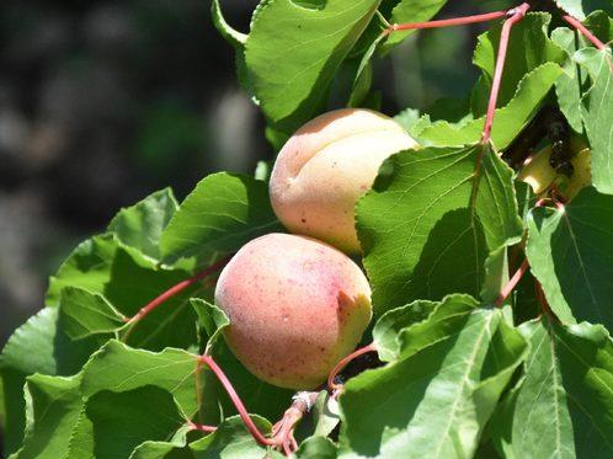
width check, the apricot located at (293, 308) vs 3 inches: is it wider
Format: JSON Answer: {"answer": false}
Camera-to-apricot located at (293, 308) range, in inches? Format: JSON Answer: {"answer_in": 20.5}
